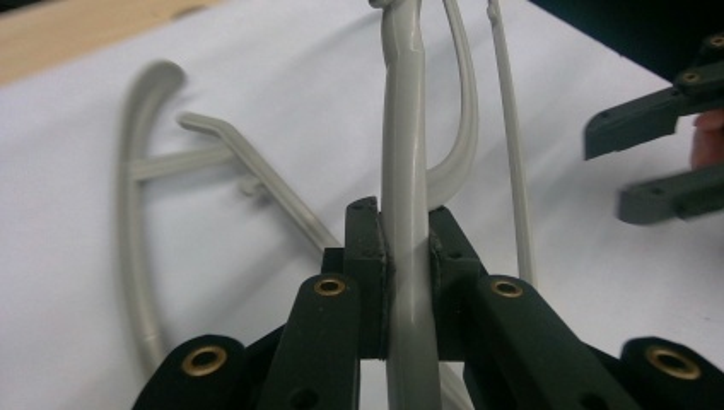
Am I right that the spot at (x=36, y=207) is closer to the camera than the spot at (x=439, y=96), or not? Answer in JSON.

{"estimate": true}

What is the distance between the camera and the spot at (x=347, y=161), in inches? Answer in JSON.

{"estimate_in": 8.9}

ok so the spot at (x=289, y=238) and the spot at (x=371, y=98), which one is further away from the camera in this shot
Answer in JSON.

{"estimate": "spot at (x=371, y=98)"}

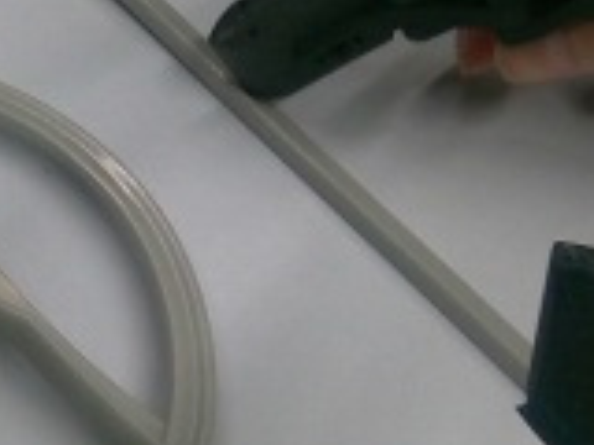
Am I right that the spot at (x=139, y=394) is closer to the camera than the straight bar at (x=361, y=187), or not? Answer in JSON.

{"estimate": true}

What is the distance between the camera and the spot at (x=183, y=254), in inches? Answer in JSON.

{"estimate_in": 7.1}

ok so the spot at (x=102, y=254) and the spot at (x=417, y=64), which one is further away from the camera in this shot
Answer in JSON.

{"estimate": "spot at (x=417, y=64)"}

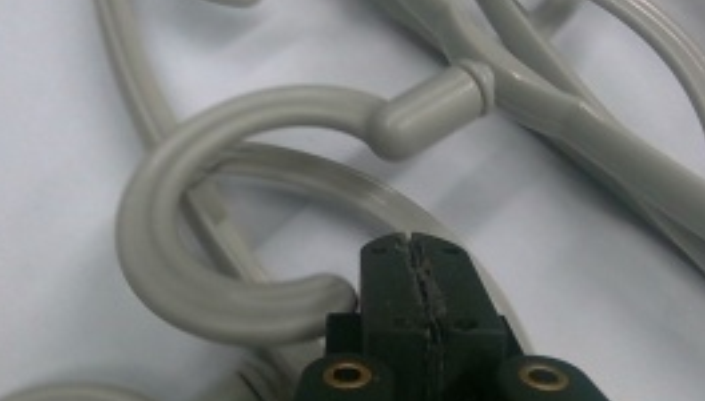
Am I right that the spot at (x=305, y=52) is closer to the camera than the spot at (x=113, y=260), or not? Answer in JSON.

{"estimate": false}

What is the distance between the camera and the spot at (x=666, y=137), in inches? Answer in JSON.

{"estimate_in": 6.7}

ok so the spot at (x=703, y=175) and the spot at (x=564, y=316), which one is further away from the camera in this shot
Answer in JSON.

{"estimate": "spot at (x=703, y=175)"}

